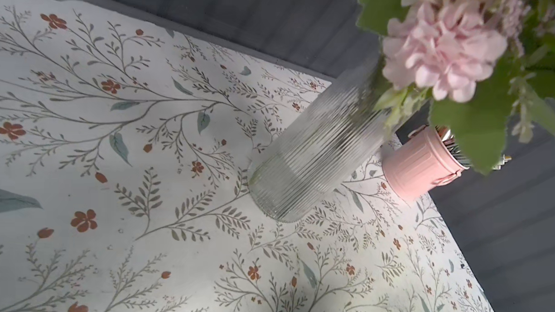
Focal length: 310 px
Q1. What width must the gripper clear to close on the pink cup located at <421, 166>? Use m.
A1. 0.109 metres

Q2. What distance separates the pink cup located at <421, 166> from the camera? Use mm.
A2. 505 millimetres

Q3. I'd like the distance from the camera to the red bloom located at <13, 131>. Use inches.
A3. 8.7 inches

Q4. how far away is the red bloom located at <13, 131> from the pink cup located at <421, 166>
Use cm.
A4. 49.5 centimetres

